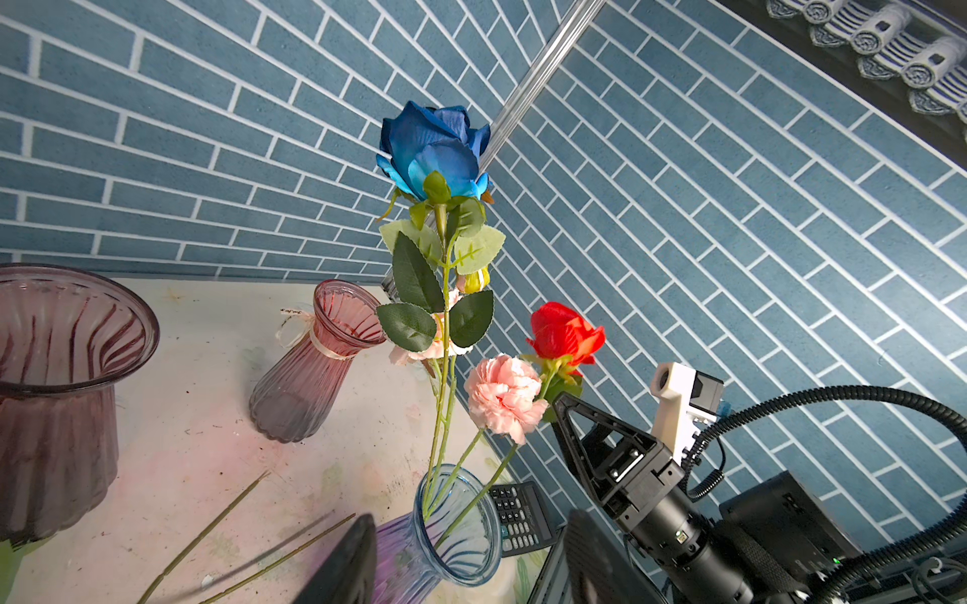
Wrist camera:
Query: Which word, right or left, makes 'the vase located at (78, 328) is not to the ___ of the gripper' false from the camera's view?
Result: left
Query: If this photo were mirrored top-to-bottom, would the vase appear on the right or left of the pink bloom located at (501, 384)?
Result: left
